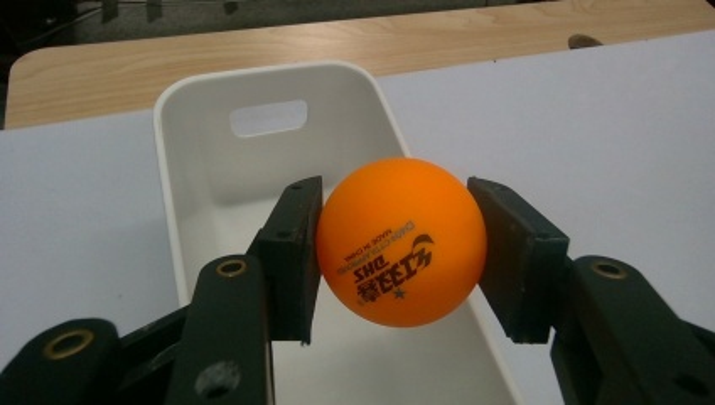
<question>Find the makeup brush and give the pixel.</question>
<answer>I can't find the makeup brush in this picture.</answer>
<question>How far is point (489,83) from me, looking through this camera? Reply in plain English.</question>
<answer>The range from the camera to point (489,83) is 0.329 meters.</answer>
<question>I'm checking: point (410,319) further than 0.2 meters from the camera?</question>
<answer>No.</answer>
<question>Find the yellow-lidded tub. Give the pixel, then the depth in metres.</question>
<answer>This image doesn't seem to have a yellow-lidded tub in it.</answer>
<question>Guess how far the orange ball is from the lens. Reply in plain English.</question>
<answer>The orange ball sits 0.078 meters from the camera.</answer>
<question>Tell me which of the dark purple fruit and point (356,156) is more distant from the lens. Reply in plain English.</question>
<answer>I don't see the dark purple fruit anywhere in the frame.</answer>
